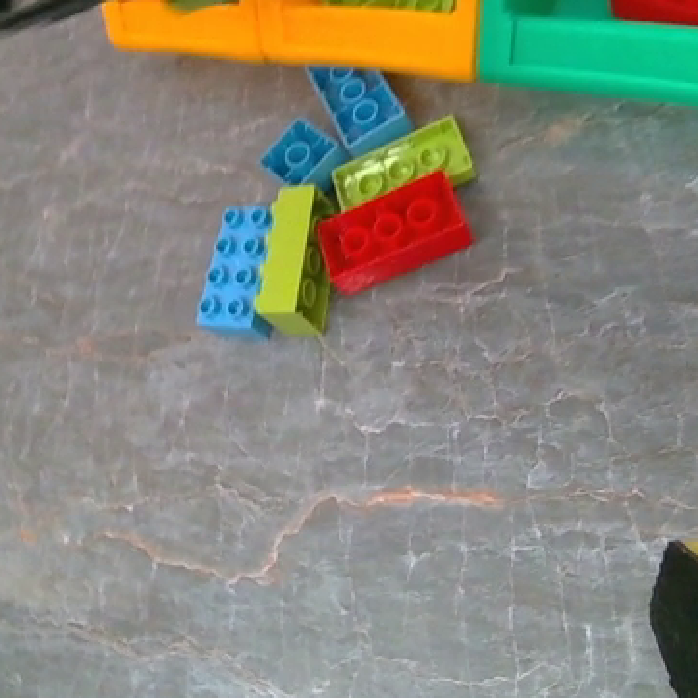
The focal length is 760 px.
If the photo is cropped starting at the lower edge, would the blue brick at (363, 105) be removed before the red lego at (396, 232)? No.
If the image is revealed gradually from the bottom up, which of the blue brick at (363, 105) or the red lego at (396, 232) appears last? The blue brick.
